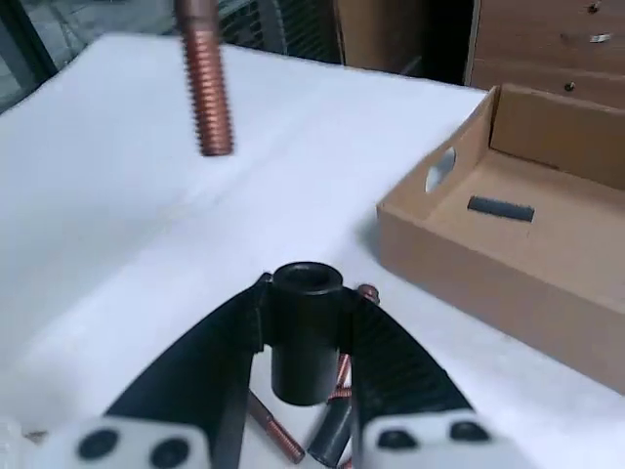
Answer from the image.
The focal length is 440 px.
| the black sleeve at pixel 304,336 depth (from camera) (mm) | 129 |
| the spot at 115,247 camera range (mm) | 393 |
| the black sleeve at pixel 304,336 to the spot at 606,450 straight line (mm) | 212 |
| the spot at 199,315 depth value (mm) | 330 |
